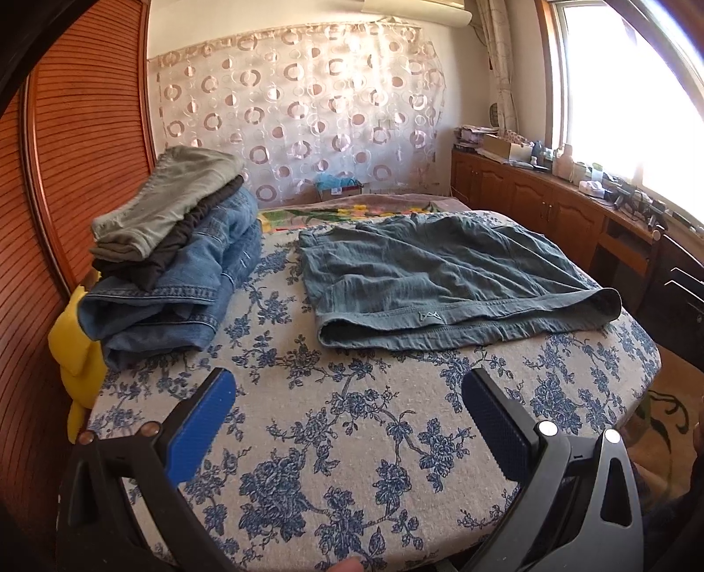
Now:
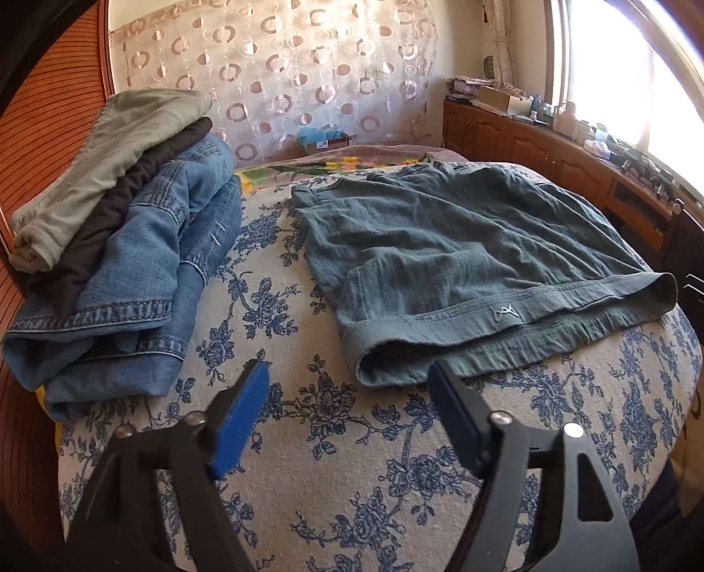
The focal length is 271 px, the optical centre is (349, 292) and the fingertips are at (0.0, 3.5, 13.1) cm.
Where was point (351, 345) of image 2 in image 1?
[317, 325]
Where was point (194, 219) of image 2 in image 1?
[229, 248]
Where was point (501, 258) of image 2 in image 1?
[439, 282]
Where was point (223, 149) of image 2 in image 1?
[250, 199]
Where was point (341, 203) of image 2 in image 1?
[332, 245]
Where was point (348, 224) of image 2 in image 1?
[333, 259]
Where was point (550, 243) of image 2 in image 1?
[490, 272]
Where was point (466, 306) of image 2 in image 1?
[400, 311]
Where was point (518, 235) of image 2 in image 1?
[459, 266]
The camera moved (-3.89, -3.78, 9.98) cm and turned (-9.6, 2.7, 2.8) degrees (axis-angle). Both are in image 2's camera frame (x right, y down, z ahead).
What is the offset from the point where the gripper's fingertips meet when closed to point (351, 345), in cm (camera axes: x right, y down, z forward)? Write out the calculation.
In image 1: (317, 325)
Lens distortion: small
Corrected for the turn = (317, 325) rotated by (9.6, -2.7, -2.8) degrees = (305, 281)
Disparity in y = 281 - 345 = -64 px
Pixels from centre = 281 - 292 = -11 px
Depth = (focal length · move down - pixels from centre · move ahead) / disparity = (271 · (-3.78) - (-11) · 9.98) / (-64) = (-1024.38 - (-109.78)) / (-64) = -914.6 / (-64) = 14.3 cm
Right of the camera = (x - centre x) · depth / focal length = (351 - 349) · 14.3 / 271 = 0.1 cm
Down from the camera = (y - centre y) · depth / focal length = (345 - 292) · 14.3 / 271 = 2.8 cm
Offset = (right, down, depth) - fingertips = (0.1, 2.8, 14.3) - (0.0, 3.5, 13.1) = (0.1, -0.7, 1.2) cm
If I closed now, would that point be between the fingertips? maybe
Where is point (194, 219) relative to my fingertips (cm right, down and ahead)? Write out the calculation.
In image 1: (229, 248)
Lens distortion: too large to triangulate
Estimated depth ≈ 21.0 cm
Right of the camera ≈ -14.1 cm
Down from the camera ≈ -6.6 cm
Offset = (right, down, depth) - fingertips = (-14.1, -6.6, 21.0) - (0.0, 3.5, 13.1) = (-14.1, -10.1, 7.9) cm
If I closed now, would that point be between the fingertips? no
